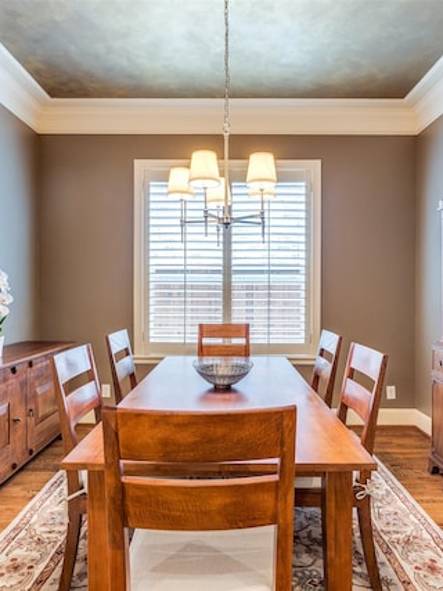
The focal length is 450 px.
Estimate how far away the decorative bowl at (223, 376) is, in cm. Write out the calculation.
Opposite edges: (193, 365), (252, 365)
Actual size: about 28.4 cm
Apparent size = 252 - 193 = 59 px
Distance = focal length * actual size / apparent size = 450 * 28.4 / 59 = 216.6 cm
